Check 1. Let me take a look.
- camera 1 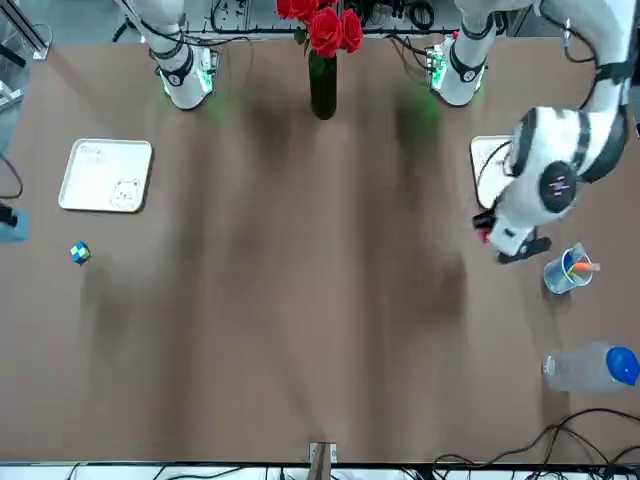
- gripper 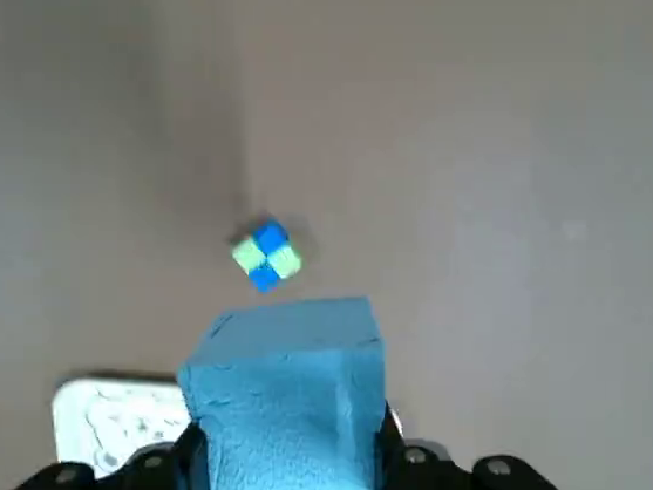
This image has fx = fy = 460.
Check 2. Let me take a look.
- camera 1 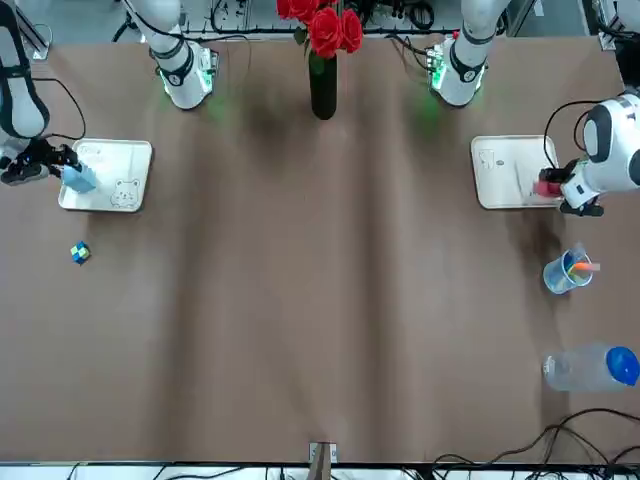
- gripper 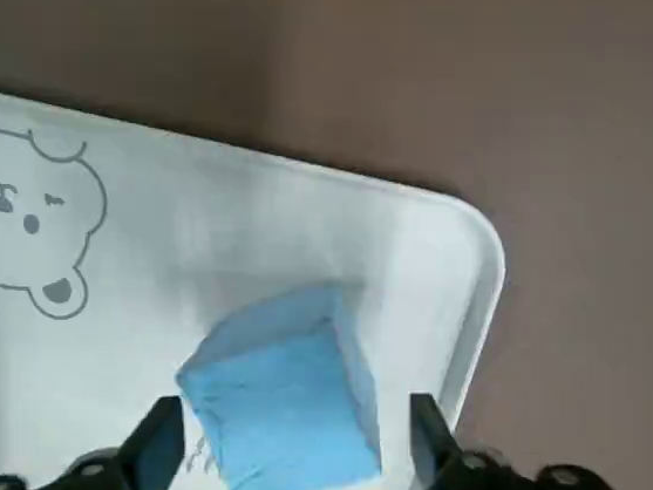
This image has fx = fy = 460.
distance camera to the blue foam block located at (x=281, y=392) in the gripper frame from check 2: 147 millimeters
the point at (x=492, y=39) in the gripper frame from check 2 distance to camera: 179 millimeters
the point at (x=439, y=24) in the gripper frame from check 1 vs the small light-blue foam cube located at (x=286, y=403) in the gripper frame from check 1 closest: The small light-blue foam cube located at (x=286, y=403) in the gripper frame from check 1
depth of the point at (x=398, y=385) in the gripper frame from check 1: 384 millimeters
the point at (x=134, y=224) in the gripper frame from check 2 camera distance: 206 millimeters
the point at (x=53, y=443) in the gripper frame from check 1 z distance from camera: 411 millimeters
